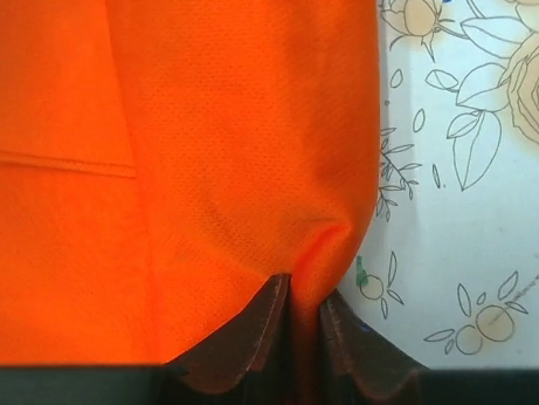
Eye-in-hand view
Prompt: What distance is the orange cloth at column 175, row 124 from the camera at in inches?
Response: 5.2

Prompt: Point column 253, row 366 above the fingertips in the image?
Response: no

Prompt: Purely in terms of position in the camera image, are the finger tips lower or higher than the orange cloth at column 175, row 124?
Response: lower

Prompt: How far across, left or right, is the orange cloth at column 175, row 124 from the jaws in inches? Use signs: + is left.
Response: +1.4

